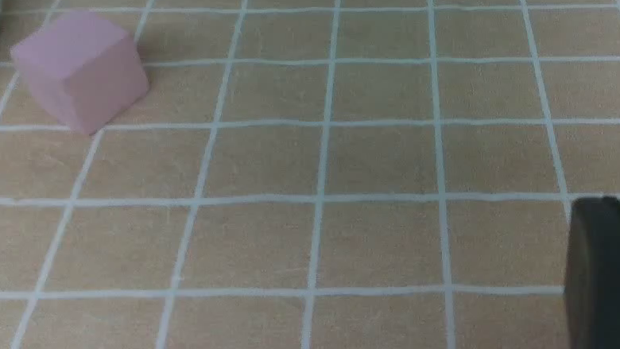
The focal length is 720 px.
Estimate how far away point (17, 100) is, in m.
0.329
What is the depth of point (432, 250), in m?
0.265
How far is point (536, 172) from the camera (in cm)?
29.0
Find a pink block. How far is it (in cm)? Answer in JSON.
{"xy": [79, 67], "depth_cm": 29.3}
